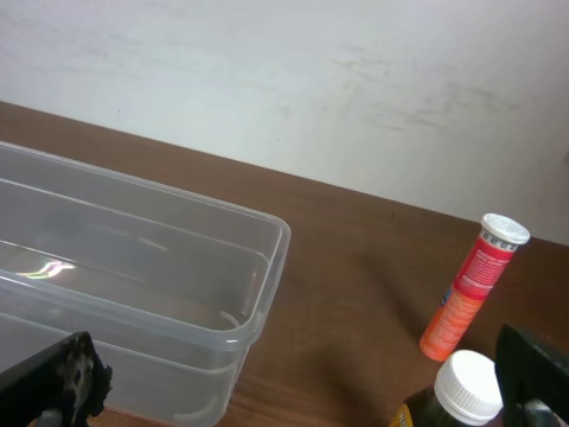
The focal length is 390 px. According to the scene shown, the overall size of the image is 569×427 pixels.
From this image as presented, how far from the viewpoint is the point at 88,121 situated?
2.141 feet

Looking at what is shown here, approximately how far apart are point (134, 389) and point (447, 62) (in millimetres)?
525

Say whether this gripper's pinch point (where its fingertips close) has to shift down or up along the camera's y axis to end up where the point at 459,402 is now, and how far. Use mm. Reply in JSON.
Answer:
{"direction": "down", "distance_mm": 53}

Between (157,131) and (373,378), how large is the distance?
513 millimetres

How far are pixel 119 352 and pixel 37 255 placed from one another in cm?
19.3

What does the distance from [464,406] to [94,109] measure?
0.670 metres

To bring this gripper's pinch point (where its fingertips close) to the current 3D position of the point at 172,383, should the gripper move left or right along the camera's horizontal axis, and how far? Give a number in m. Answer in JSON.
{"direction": "left", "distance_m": 0.064}

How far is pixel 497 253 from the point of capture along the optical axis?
0.281 meters

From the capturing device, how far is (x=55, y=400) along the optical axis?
73 mm

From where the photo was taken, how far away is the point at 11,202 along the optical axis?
321 millimetres

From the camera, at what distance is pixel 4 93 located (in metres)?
0.657

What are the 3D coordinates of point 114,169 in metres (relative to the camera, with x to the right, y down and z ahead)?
(-0.231, -0.061, 0.519)

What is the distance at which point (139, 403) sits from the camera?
239 mm

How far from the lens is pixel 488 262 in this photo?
0.287 metres

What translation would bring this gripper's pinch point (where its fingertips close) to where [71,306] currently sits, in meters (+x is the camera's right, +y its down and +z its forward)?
(-0.111, 0.014, 0.105)

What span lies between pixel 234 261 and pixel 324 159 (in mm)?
341

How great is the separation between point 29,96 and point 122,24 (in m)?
0.229

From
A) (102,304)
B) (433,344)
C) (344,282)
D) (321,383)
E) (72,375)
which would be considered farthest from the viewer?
(344,282)

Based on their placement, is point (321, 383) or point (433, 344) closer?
point (321, 383)

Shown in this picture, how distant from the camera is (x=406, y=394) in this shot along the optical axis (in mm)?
300

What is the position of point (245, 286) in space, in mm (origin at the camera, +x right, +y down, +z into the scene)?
(-32, 61, 321)

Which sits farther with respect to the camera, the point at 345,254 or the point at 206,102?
the point at 206,102

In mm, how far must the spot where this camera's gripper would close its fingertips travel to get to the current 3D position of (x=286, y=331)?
246

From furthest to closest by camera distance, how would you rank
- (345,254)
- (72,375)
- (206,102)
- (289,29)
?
(206,102) → (289,29) → (345,254) → (72,375)

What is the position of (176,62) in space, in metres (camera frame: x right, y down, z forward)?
(-0.165, -0.230, 0.581)

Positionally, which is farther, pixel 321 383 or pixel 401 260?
pixel 401 260

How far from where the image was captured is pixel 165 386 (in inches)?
8.81
